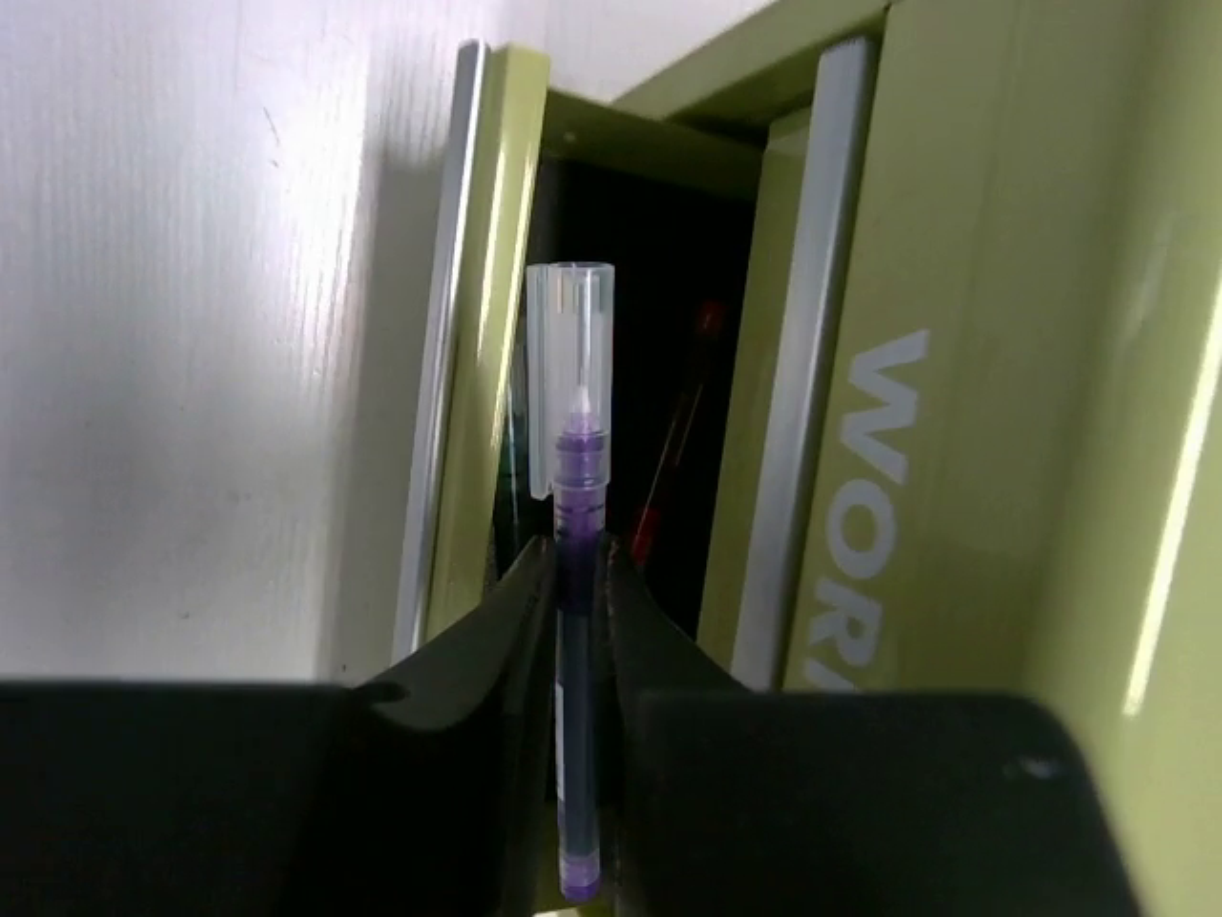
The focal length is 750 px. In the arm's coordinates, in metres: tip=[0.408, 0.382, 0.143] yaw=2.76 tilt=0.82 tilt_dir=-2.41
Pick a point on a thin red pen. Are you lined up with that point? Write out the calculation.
Thin red pen: at (673, 459)
Going straight down, the gripper lands at: (442, 460)
Offset right in the image ≈ 0.073 m
Offset up in the image ≈ 0.001 m
Image right, in the arm's axes = (cos(yaw), sin(yaw)) = (cos(2.76), sin(2.76)) = (-0.928, 0.372)
Image up, in the arm's axes = (-sin(yaw), cos(yaw)) = (-0.372, -0.928)
Move = offset right × image right + offset up × image up = 0.073 × (-0.928, 0.372) + 0.001 × (-0.372, -0.928) = (-0.068, 0.026) m
Goal = tip + move = (0.408, 0.382) + (-0.068, 0.026) = (0.340, 0.408) m
Length of the move = √((-0.068)² + 0.026²) = 0.073 m
Lined up (within 0.02 m)? 0.073 ≥ 0.02, so no
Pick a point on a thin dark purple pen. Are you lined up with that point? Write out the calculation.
Thin dark purple pen: at (571, 459)
Going straight down, the gripper lands at: (442, 460)
Offset right in the image ≈ -0.002 m
Offset up in the image ≈ 0.019 m
Image right, in the arm's axes = (cos(yaw), sin(yaw)) = (cos(2.76), sin(2.76)) = (-0.928, 0.372)
Image up, in the arm's axes = (-sin(yaw), cos(yaw)) = (-0.372, -0.928)
Move = offset right × image right + offset up × image up = -0.002 × (-0.928, 0.372) + 0.019 × (-0.372, -0.928) = (-0.005, -0.018) m
Goal = tip + move = (0.408, 0.382) + (-0.005, -0.018) = (0.403, 0.364) m
Length of the move = √((-0.005)² + (-0.018)²) = 0.019 m
Lined up (within 0.02 m)? 0.019 < 0.02, so yes
